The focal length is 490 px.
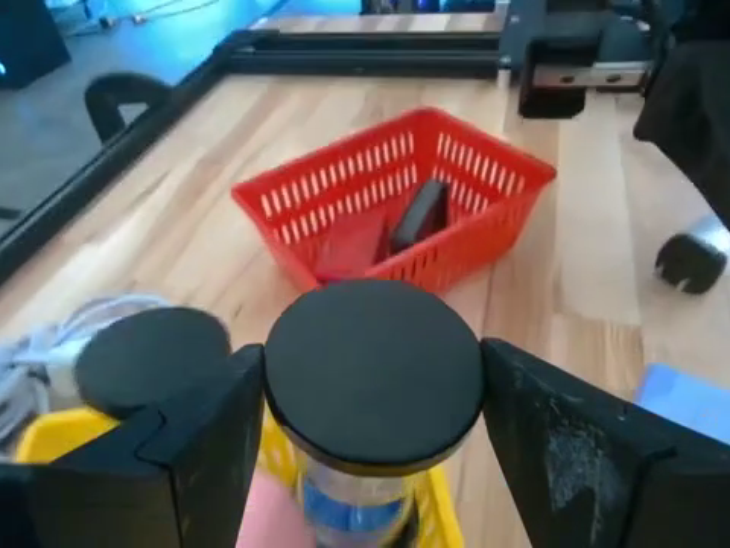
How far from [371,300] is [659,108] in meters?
0.195

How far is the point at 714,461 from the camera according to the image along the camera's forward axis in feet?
0.195

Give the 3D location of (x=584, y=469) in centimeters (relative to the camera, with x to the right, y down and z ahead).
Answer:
(3.1, 2.7, 7.0)

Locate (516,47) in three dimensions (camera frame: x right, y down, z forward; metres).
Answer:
(0.140, -0.210, 0.468)

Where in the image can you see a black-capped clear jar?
(365,387)

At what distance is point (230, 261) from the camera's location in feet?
1.074

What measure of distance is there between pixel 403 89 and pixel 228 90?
191 mm

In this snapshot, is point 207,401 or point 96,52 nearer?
point 207,401

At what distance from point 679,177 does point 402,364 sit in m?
0.342

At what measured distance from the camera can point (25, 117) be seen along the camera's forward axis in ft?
8.481

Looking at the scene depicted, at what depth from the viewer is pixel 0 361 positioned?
0.206m

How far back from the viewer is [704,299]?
0.276 m

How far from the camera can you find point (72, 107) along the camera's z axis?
263.0cm

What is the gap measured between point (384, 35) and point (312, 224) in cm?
33.3

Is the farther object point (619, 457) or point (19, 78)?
point (19, 78)

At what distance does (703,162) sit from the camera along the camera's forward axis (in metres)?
0.219

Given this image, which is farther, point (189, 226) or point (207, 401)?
point (189, 226)

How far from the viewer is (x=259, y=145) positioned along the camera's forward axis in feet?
1.439
